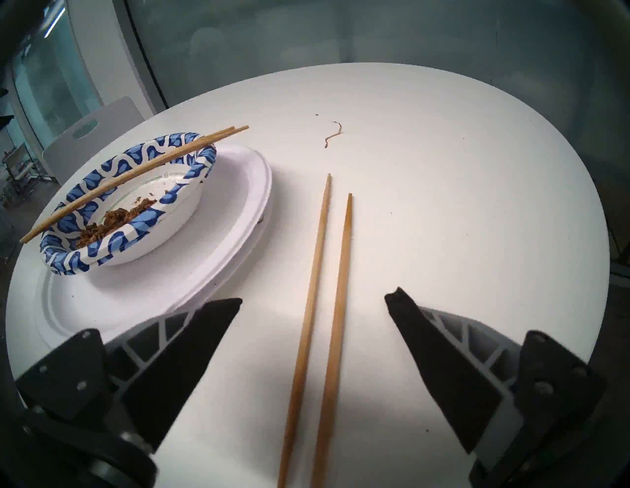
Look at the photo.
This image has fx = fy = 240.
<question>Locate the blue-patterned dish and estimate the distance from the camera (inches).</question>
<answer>(x=129, y=201), 10 in</answer>
